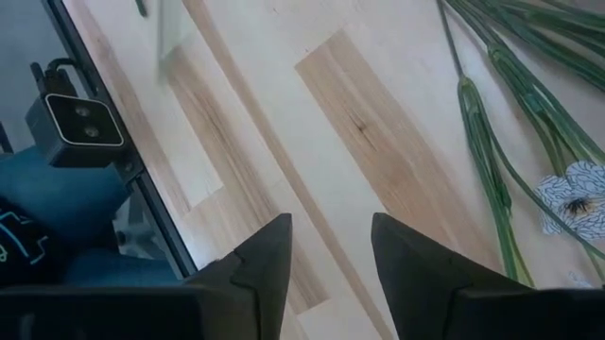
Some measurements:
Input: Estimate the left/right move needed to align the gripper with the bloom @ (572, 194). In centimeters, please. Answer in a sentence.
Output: Measured left/right from the fingertips, the bloom @ (572, 194) sits 11.5 cm to the right.
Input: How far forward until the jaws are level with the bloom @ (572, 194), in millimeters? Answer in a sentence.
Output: The fingertips would come level with the bloom @ (572, 194) after a forward move of 34 mm.
